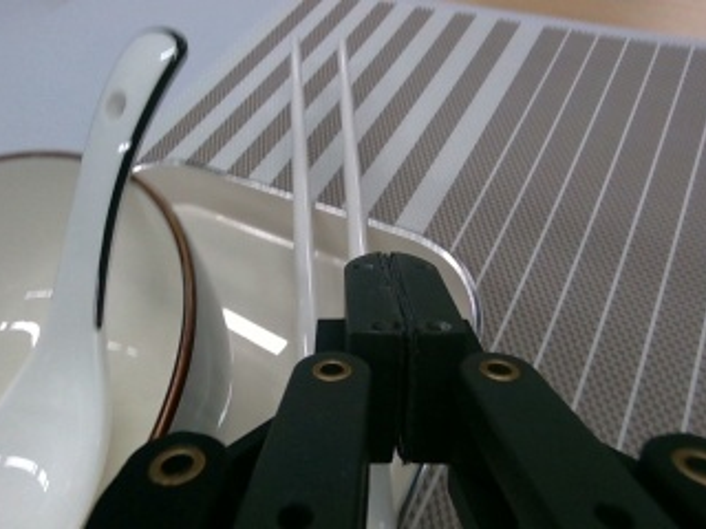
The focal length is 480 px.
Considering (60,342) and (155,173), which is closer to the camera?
(60,342)

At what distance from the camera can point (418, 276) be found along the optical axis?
0.309 ft

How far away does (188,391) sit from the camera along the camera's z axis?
80 millimetres

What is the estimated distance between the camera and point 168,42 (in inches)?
4.11

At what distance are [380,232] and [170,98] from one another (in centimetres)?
15.7

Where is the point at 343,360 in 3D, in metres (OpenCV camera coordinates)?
(-0.001, 0.015, 0.073)

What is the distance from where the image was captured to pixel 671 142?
18.2cm

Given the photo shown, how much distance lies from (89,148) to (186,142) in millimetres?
120

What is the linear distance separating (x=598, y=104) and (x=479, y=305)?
11.0cm

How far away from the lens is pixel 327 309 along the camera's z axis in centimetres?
15.9

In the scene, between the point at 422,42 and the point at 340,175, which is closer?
the point at 340,175

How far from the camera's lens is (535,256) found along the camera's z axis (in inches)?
6.38

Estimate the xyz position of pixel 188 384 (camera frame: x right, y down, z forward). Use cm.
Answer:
(-2.8, 2.1, 8.1)

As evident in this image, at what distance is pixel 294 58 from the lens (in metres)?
0.246

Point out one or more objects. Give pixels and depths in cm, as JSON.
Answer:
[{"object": "square white plate", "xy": [245, 254], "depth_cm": 17.6}]

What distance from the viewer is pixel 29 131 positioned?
246 millimetres

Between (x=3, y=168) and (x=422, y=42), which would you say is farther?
(x=422, y=42)

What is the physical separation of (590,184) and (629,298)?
0.048 metres
